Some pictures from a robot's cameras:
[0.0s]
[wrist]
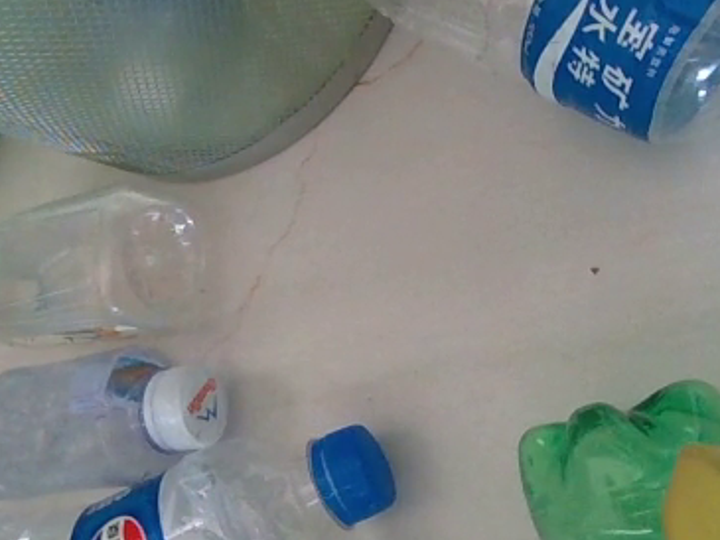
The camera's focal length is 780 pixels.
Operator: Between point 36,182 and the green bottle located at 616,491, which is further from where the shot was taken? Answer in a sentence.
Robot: Given the green bottle located at 616,491 and point 36,182, the farther one from the lens is point 36,182.
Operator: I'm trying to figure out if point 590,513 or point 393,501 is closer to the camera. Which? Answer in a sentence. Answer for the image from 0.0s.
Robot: Out of point 590,513 and point 393,501, closest to the camera is point 590,513.
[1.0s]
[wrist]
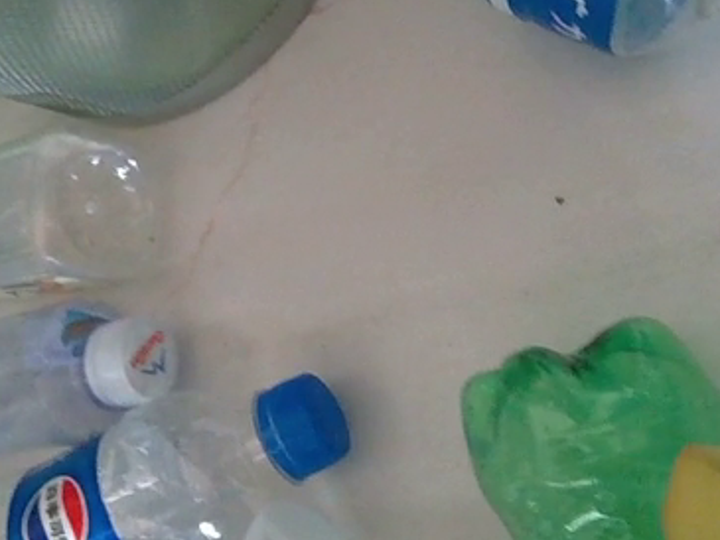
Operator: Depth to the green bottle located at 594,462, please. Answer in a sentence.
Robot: The distance from the camera to the green bottle located at 594,462 is 18.1 cm.
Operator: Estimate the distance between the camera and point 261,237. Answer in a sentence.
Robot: Relative to the camera, point 261,237 sits at a depth of 29.4 cm.
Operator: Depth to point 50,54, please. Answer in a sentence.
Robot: The z-distance from the camera to point 50,54 is 24.3 cm.
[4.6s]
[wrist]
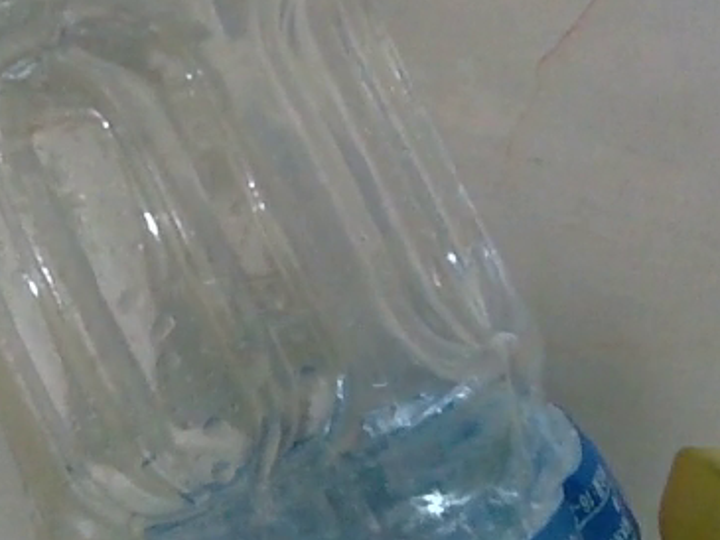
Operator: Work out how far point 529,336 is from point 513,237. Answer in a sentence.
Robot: Point 529,336 and point 513,237 are 1.5 cm apart.
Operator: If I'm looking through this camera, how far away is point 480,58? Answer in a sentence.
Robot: The image puts point 480,58 at a depth of 12.0 cm.
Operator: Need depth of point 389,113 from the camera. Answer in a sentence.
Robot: Seen from the camera, point 389,113 lies at a depth of 11.9 cm.
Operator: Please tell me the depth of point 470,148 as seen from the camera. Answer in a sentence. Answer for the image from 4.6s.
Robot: The range from the camera to point 470,148 is 12.1 cm.
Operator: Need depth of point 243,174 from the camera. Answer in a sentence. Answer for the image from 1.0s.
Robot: Relative to the camera, point 243,174 sits at a depth of 30.1 cm.
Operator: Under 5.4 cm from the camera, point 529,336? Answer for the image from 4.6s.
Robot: No
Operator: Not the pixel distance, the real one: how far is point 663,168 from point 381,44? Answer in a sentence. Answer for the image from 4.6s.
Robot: A straight line from point 663,168 to point 381,44 would be 4.7 cm long.
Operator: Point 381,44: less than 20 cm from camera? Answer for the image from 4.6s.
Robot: Yes
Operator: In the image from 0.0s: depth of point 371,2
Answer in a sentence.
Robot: From the lens, point 371,2 is about 28.4 cm away.
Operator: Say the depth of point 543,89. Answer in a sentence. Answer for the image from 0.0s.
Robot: Point 543,89 appears at a camera distance of 25.2 cm.
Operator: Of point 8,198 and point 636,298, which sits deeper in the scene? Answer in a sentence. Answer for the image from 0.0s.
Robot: Given point 8,198 and point 636,298, the farther one from the lens is point 8,198.
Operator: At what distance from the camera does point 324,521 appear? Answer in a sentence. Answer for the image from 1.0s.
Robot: Judging by eye, point 324,521 is 24.2 cm from the camera.
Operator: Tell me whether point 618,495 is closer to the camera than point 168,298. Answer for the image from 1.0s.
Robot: Yes
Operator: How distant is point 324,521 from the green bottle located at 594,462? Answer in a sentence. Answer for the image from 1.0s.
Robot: distance from the green bottle located at 594,462 to point 324,521 is roughly 9.4 cm
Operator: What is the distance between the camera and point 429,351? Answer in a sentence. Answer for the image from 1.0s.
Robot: The depth at point 429,351 is 25.8 cm.
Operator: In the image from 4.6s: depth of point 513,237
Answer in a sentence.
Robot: The distance from the camera to point 513,237 is 12.3 cm.
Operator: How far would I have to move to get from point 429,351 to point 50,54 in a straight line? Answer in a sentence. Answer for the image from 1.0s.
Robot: The direct distance between point 429,351 and point 50,54 works out to 15.9 cm.
